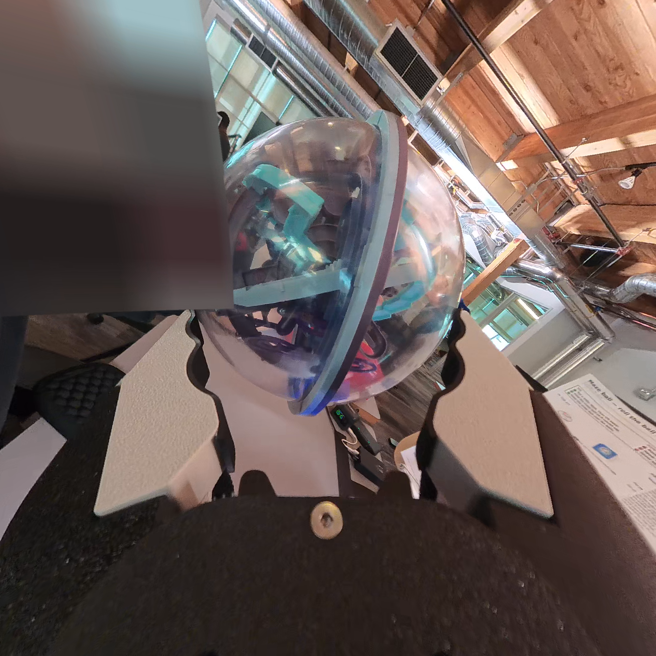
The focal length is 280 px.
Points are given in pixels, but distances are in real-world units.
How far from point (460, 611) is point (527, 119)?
4773 millimetres

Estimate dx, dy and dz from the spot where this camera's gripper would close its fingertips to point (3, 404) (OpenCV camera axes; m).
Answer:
(-0.380, 0.104, 0.170)

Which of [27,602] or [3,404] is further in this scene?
[3,404]

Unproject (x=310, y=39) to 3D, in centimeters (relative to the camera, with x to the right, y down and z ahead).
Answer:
(-27.3, -456.4, 434.8)

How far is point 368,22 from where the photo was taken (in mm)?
2696

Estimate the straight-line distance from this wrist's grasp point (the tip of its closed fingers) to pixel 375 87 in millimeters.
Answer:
6278

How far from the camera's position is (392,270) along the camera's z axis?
10.3 centimetres

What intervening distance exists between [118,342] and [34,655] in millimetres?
1750

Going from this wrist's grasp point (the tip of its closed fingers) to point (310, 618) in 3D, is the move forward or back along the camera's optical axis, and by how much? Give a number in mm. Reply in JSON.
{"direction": "back", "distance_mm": 113}

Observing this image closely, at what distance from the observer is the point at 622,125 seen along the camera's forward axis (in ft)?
7.38

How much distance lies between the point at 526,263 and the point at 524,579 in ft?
17.15

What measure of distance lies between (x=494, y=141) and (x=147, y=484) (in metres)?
4.95

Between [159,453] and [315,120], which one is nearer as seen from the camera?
[159,453]

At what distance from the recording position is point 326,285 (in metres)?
0.10

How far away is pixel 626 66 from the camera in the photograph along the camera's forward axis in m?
2.15

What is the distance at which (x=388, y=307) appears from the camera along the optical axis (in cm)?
10.9

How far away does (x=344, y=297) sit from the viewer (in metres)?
0.10

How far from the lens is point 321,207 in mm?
105

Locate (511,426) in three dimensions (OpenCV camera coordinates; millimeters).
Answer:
(48, 25, 71)

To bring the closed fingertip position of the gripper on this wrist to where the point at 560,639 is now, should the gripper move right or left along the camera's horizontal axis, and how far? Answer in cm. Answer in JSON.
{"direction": "right", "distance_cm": 3.2}

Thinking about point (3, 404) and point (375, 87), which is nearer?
point (3, 404)

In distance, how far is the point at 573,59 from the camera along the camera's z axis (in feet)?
7.81

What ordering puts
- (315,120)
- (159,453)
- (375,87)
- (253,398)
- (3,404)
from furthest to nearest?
(375,87), (253,398), (3,404), (315,120), (159,453)

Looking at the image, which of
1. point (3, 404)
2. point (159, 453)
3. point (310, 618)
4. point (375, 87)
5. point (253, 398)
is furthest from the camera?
point (375, 87)

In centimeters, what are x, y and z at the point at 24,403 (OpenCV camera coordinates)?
(-49.6, 12.3, 45.0)

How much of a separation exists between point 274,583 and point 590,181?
497.1 cm

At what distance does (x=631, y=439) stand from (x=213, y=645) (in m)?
0.72
